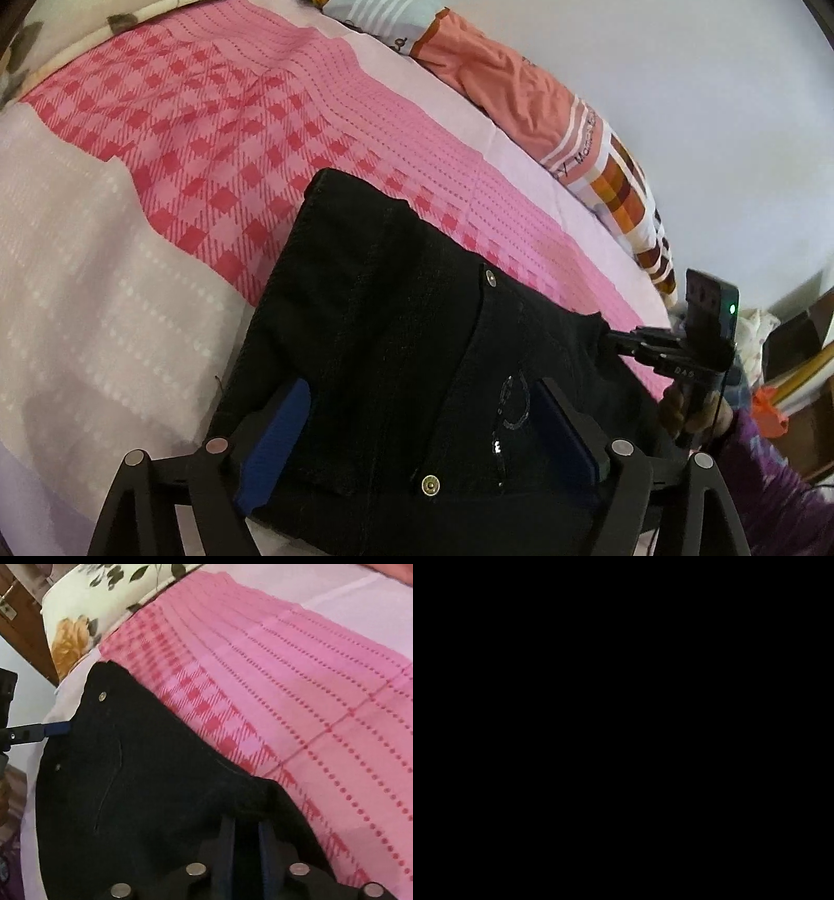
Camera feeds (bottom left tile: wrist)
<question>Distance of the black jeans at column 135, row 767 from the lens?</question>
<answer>roughly 18.7 cm</answer>
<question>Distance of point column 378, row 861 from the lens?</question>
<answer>roughly 9.1 cm</answer>
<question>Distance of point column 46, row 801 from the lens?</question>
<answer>roughly 24.3 cm</answer>
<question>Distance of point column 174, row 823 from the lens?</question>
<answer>roughly 14.7 cm</answer>
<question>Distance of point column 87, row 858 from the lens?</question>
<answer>roughly 17.4 cm</answer>
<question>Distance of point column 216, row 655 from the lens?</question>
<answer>roughly 26.0 cm</answer>
